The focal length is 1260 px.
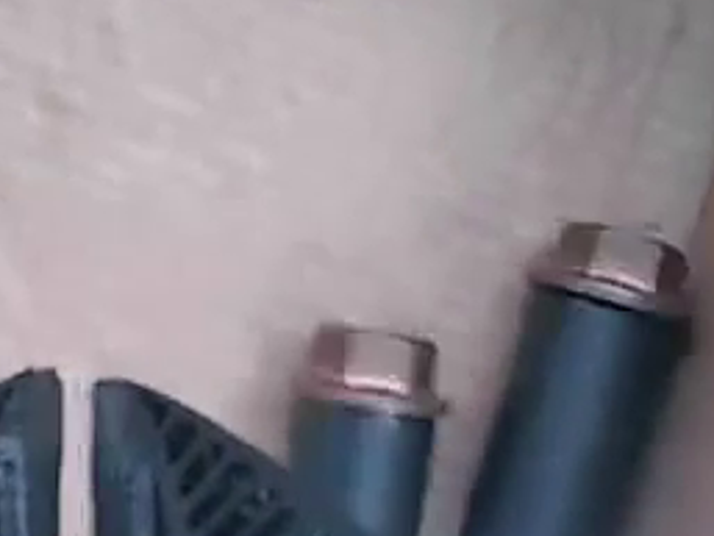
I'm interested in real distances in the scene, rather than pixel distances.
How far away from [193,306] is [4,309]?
27 mm

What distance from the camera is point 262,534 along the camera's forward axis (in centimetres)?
10.4

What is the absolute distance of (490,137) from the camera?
0.18 m

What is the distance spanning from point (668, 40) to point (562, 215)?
0.094 feet

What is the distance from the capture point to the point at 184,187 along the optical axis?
0.18 meters

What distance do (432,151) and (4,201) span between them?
0.200ft

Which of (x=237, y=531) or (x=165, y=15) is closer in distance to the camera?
(x=237, y=531)

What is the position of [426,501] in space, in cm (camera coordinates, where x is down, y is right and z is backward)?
(3.2, 0.9, -18.0)

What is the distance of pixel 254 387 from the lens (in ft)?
0.59

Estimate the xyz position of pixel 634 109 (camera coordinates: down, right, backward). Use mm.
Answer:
(-22, 38, -182)

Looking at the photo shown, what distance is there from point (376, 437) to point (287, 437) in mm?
18

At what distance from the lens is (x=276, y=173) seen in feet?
0.58

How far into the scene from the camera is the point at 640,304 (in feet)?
0.55

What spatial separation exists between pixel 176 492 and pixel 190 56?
8.4 centimetres

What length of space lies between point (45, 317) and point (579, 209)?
0.08 metres

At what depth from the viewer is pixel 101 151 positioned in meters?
0.18

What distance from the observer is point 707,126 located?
0.18 m

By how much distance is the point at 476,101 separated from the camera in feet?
0.59

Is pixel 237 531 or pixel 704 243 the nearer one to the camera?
pixel 237 531

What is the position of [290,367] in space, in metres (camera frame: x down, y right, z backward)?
(0.014, -0.009, -0.179)
